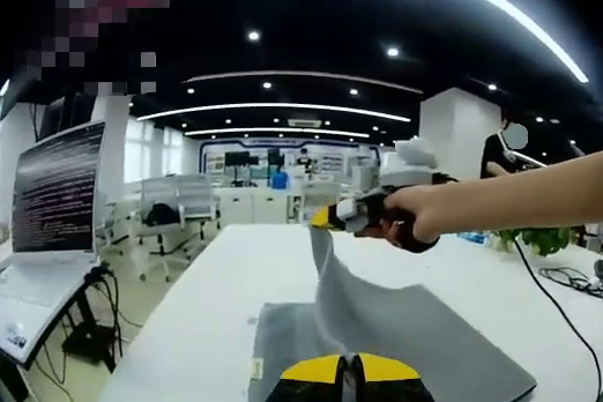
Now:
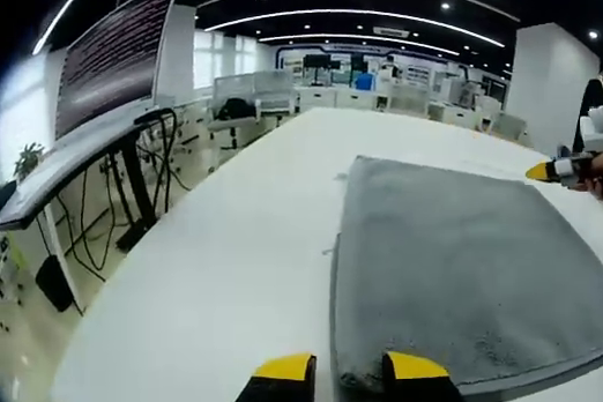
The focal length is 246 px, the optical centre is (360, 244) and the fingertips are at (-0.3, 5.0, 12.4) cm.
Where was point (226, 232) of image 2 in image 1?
[174, 382]
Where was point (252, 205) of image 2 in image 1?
[187, 356]
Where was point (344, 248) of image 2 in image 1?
[255, 387]
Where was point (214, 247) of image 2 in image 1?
[167, 394]
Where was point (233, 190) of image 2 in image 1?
[169, 340]
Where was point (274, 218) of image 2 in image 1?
[205, 367]
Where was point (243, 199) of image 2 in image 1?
[179, 350]
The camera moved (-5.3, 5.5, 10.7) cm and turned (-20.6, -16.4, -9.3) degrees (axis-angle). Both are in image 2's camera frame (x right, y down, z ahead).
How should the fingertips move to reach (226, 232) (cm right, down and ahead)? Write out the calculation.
Same point in image 1: (174, 382)
Lens distortion: too large to triangulate
Depth by eye ~ 21.4 cm
Right of the camera ~ -13.0 cm
Down from the camera ~ -1.1 cm
Offset = (right, down, depth) - fingertips = (-13.0, -1.1, 21.4) - (-0.3, 5.0, 12.4) = (-12.7, -6.1, 9.0) cm
If I closed now, would that point be between the fingertips? no
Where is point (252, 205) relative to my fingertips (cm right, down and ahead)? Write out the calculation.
Same point in image 1: (187, 356)
Lens distortion: too large to triangulate
Depth by eye ~ 25.6 cm
Right of the camera ~ -12.2 cm
Down from the camera ~ -4.4 cm
Offset = (right, down, depth) - fingertips = (-12.2, -4.4, 25.6) - (-0.3, 5.0, 12.4) = (-11.9, -9.4, 13.2) cm
If I closed now, would that point be between the fingertips? no
